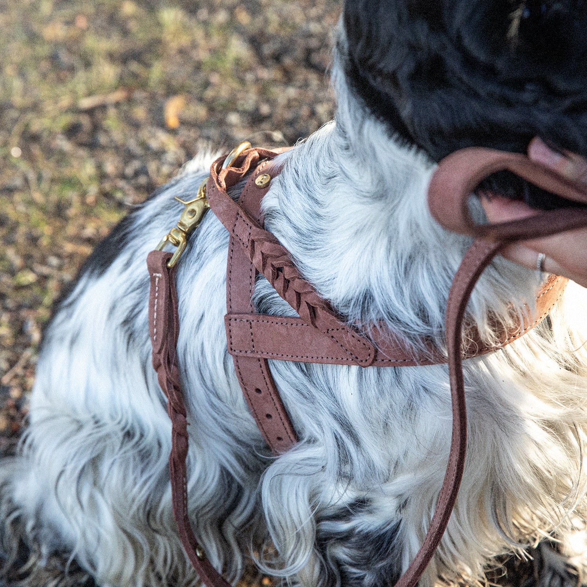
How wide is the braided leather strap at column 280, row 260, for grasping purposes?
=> 21 mm
